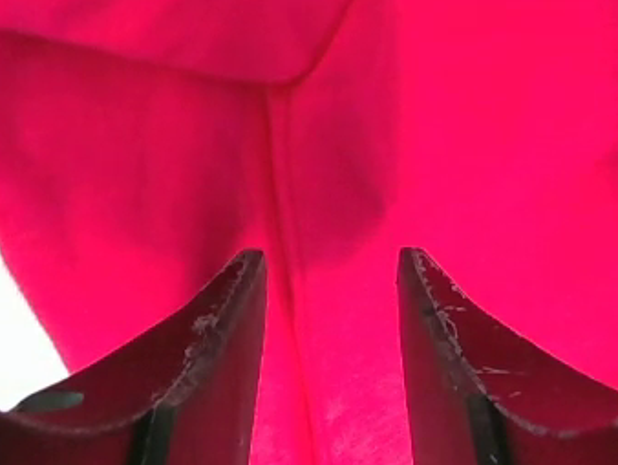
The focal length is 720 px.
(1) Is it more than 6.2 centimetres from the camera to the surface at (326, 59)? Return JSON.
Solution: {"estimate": true}
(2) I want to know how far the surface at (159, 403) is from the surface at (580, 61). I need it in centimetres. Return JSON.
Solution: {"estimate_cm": 11.6}
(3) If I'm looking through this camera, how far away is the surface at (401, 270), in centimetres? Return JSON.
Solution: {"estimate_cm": 15.3}
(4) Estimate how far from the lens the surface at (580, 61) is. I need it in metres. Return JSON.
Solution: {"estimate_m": 0.147}
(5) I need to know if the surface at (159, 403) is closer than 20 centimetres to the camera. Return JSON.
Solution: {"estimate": true}
